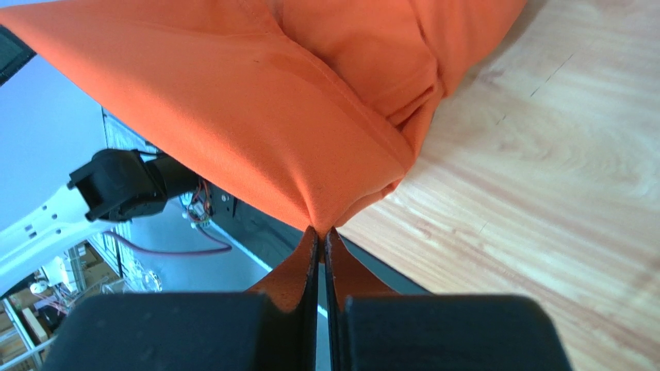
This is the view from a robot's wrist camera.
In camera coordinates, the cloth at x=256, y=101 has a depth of 7 in.
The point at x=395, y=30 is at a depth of 9 in.
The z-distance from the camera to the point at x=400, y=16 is 9 in.
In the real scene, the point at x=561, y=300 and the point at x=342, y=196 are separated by 9 in, point to point.
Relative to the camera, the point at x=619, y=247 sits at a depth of 9 in.
